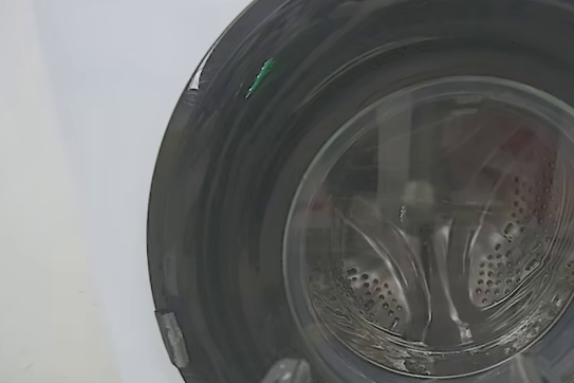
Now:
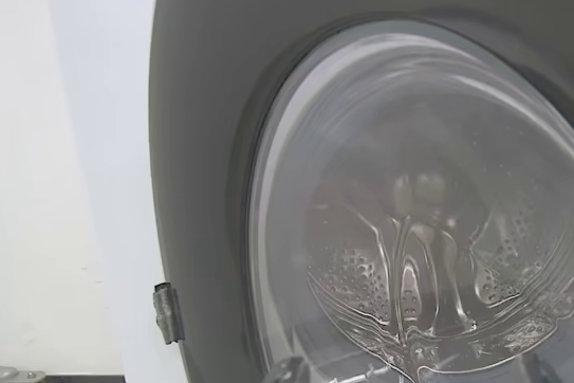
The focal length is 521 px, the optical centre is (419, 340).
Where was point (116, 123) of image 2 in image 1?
[110, 150]
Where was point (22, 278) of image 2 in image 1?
[19, 304]
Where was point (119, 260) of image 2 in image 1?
[118, 283]
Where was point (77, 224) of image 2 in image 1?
[72, 248]
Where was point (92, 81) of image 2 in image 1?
[85, 111]
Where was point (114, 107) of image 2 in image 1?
[108, 135]
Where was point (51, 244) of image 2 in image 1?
[46, 269]
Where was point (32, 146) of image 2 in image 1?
[24, 173]
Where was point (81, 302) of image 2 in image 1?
[79, 324]
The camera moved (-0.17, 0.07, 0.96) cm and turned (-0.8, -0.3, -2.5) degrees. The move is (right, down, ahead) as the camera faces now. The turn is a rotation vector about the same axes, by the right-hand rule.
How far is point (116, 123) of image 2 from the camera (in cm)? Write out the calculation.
Same point in image 1: (110, 150)
Lens distortion: small
With the camera's turn undone = (110, 150) rotated by (0.8, 0.3, 2.5) degrees = (121, 129)
Shift in y = 129 - 123 = 6 px, too small to triangulate
Depth ≈ 36.6 cm
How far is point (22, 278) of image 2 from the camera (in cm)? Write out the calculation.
Same point in image 1: (19, 304)
Lens distortion: too large to triangulate
Depth ≈ 100.7 cm
